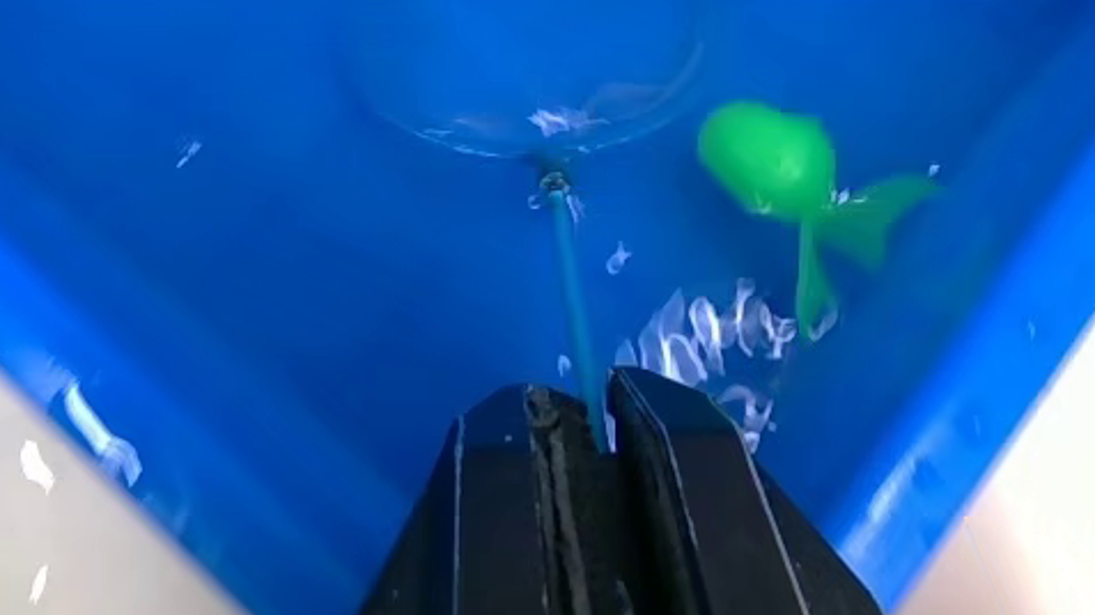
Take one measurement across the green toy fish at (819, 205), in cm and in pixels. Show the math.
True size ≈ 3.6 cm
Endpoints: (723, 106), (876, 264)
Size in pixels = √((876 - 723)² + (264 - 106)²) = 220 px
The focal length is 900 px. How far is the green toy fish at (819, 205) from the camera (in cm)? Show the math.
Depth = focal length × true size / size in pixels = 900 × 3.6 / 220 = 14.7 cm
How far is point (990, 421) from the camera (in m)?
0.09
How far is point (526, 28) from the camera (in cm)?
17.0
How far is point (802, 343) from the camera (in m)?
0.14
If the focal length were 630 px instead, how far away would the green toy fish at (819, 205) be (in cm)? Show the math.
Depth = focal length × true size / size in pixels = 630 × 3.6 / 220 = 10.3 cm
